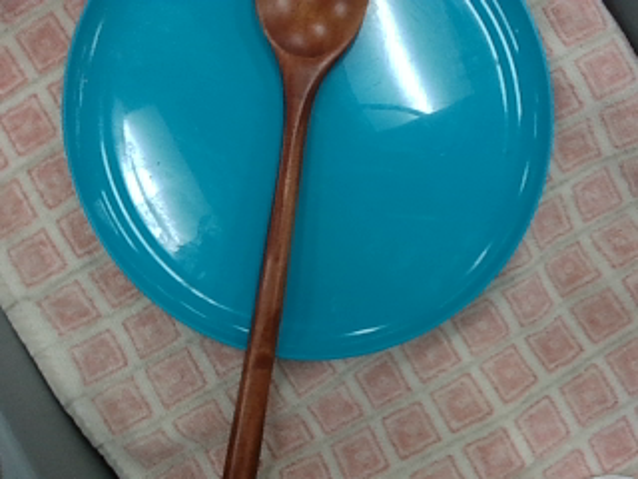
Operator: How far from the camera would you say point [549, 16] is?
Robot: Roughly 225 millimeters
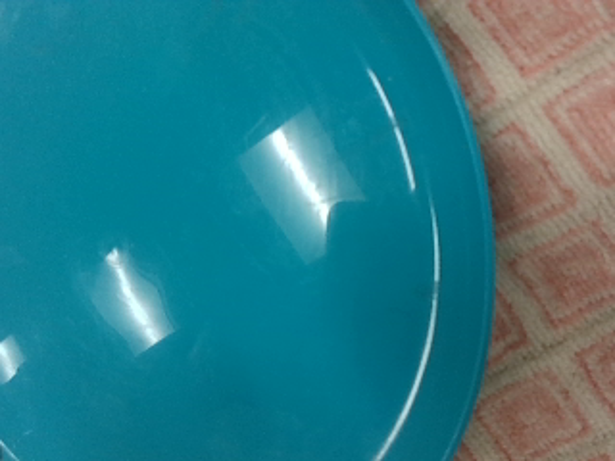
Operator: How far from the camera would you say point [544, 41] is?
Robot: Roughly 99 millimeters
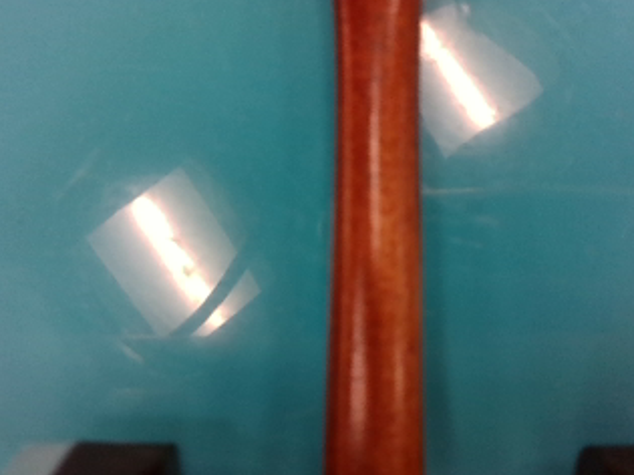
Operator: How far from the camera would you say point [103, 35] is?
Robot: Roughly 72 millimeters
